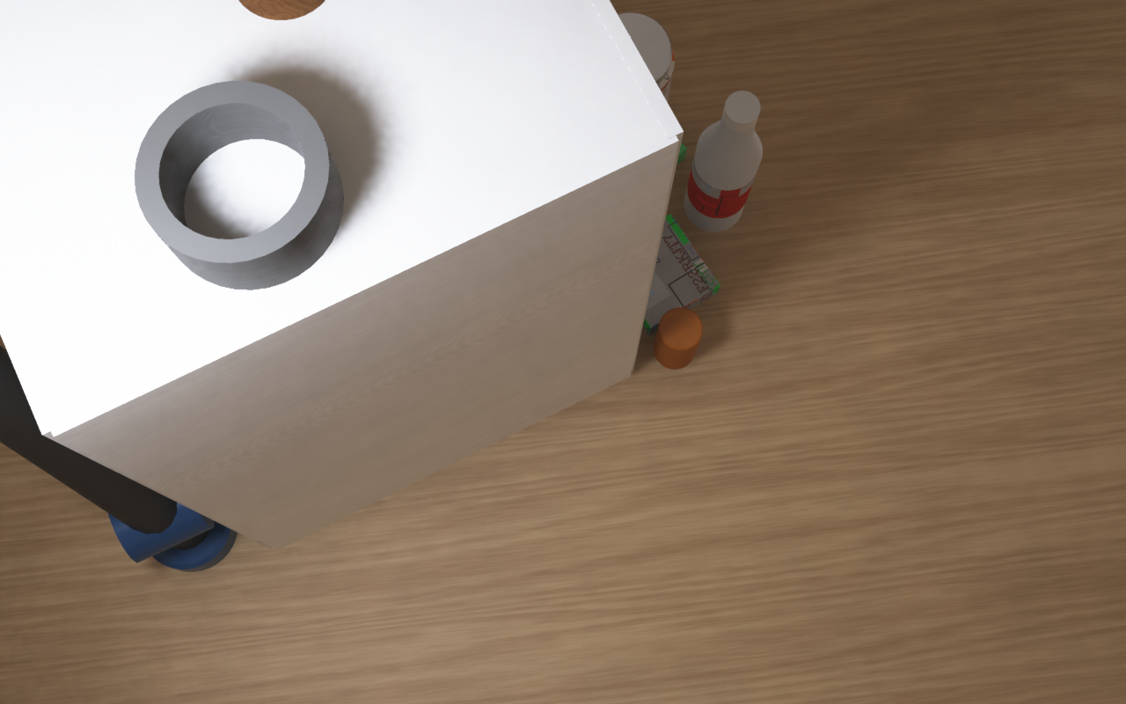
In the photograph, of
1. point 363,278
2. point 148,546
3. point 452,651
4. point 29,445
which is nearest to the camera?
point 363,278

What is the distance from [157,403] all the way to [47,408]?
0.057 m

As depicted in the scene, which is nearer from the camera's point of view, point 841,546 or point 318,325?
point 318,325

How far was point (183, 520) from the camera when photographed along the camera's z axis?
1.147 metres

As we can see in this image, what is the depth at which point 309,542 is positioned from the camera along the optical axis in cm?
127.8

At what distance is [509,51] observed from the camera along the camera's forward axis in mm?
772

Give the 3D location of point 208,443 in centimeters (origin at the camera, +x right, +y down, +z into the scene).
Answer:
(-22.5, 5.8, 85.9)

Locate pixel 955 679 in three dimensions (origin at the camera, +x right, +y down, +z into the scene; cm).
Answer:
(36.3, 30.2, 124.6)

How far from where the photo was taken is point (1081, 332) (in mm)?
1328

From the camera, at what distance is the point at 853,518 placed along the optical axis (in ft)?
4.208

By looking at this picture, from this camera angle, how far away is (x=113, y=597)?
49.81 inches

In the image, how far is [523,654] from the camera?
1252mm

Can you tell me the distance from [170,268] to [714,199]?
2.118 ft

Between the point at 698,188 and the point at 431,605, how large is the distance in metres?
0.465

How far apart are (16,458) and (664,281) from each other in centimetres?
64.8

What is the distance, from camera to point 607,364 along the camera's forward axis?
3.993ft

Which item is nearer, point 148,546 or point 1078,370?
point 148,546
